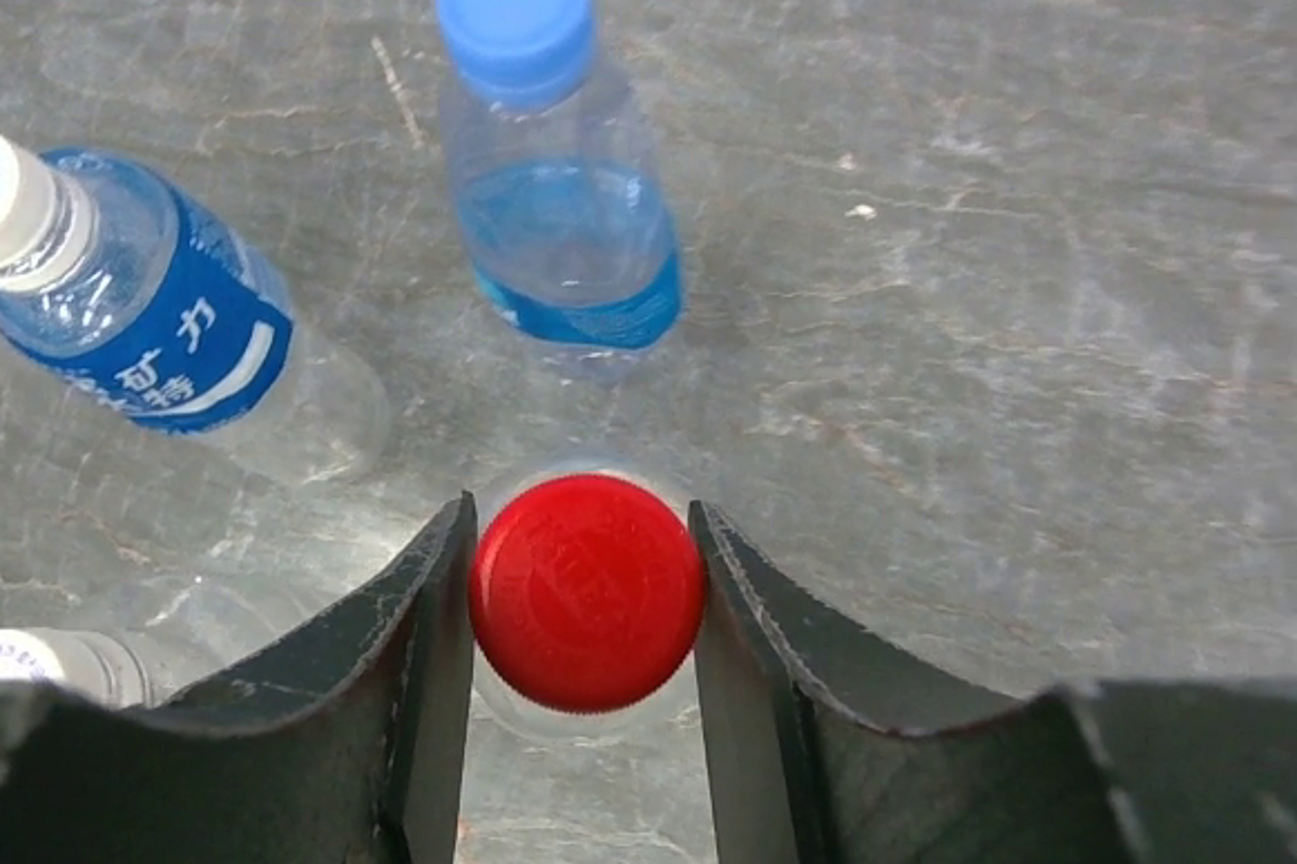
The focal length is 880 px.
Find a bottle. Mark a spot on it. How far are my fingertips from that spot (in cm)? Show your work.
Where the fingertips would meet: pixel (585, 523), depth ≈ 14.9 cm
Bottle: pixel (106, 275), depth ≈ 20.8 cm
Forward = object depth - fingertip depth = 20.8 - 14.9 = 5.9 cm
Right of the fingertips ≈ -11.6 cm
Down from the fingertips ≈ -5.1 cm
Distance = √(forward² + right² + down²) = √(5.9² + (-11.6)² + (-5.1)²) = 14.0 cm
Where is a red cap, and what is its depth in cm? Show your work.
Pixel: (588, 572)
Opposite edges: (558, 709), (615, 479)
Span in the image = √((615 - 558)² + (709 - 479)²) = 237 px
Actual span ≈ 3.2 cm
Distance from the camera = focal length × actual span / span in the image = 880 × 3.2 / 237 = 11.9 cm
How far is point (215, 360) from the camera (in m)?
0.24
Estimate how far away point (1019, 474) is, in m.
0.36
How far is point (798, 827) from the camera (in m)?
0.07
